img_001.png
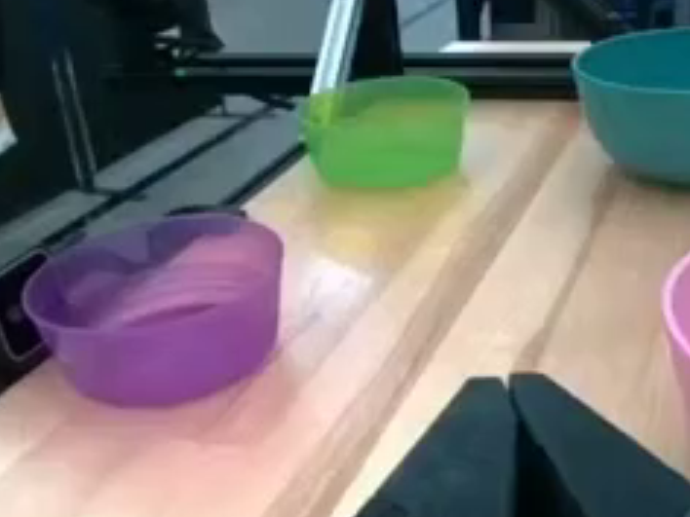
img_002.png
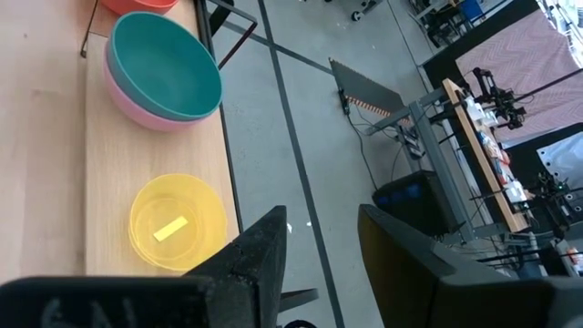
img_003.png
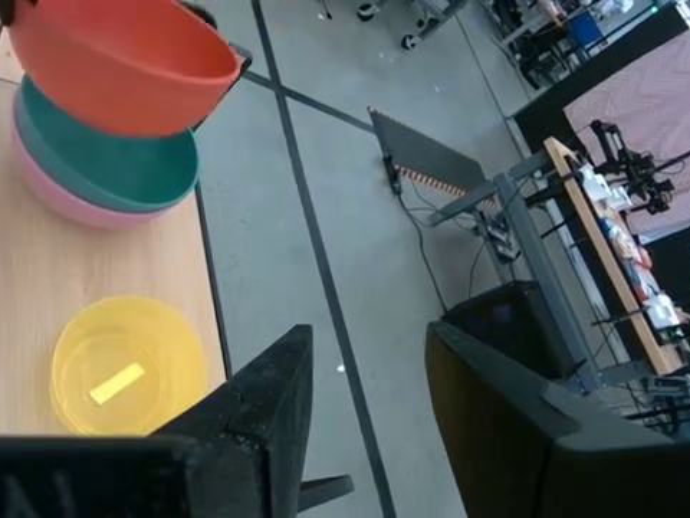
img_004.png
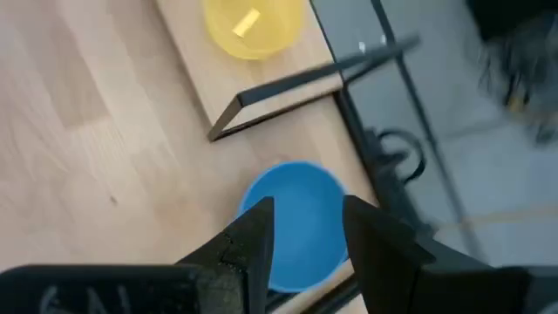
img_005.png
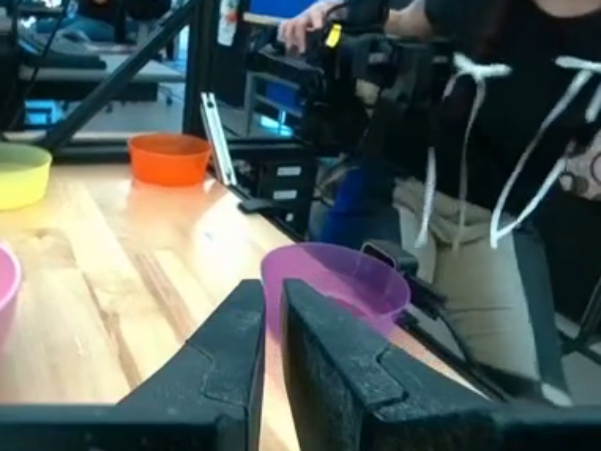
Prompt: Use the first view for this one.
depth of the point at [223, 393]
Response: 41.9 centimetres

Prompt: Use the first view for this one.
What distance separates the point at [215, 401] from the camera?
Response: 41.3 centimetres

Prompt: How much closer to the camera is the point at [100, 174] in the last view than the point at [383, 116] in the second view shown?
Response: 249.2 centimetres

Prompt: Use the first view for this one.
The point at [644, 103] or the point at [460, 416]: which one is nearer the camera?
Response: the point at [460, 416]

